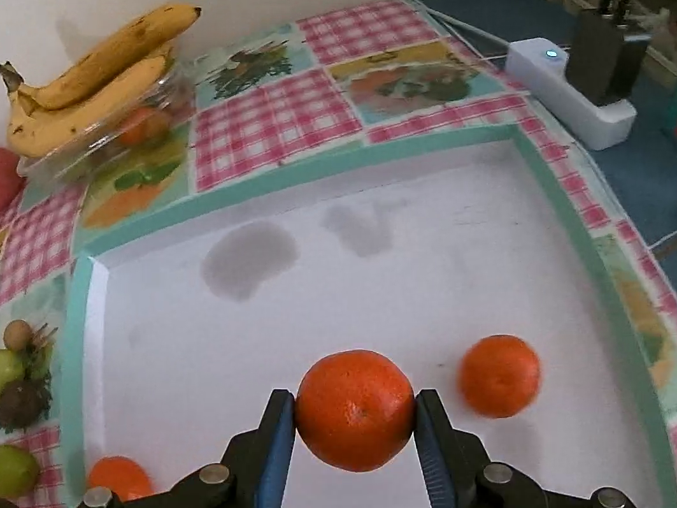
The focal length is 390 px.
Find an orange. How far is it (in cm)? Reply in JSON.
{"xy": [353, 401], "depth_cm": 11.0}
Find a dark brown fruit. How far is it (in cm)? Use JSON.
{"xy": [25, 401], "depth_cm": 18.9}
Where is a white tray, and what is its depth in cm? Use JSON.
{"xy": [417, 257], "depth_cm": 20.7}
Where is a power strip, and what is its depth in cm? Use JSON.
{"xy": [537, 62], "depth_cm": 24.1}
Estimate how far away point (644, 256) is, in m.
0.191
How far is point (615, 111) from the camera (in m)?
0.211
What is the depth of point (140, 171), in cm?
28.2
